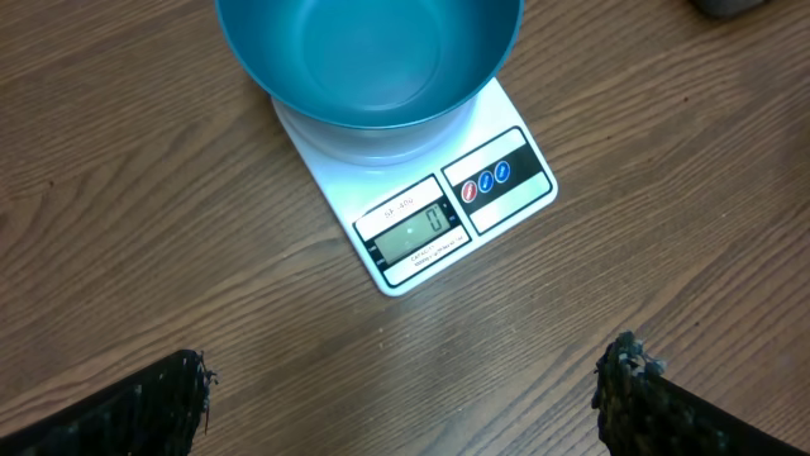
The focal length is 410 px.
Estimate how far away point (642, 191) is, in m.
0.323
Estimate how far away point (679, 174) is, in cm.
32.7
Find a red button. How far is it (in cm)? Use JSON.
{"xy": [471, 189], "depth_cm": 29.4}
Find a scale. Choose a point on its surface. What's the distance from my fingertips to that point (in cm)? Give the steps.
Where the fingertips would meet: at (402, 374), depth: about 9.5 cm
Scale: at (434, 184), depth: about 29.0 cm
Ahead = object depth - fingertip depth = 29.0 - 9.5 = 19.5 cm
Right of the fingertips: about 2.1 cm
Down from the fingertips: about -6.5 cm
Straight-line distance = sqrt(ahead^2 + right^2 + down^2) = sqrt(19.5^2 + 2.1^2 + (-6.5)^2) = 20.7 cm
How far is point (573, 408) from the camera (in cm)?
29.9
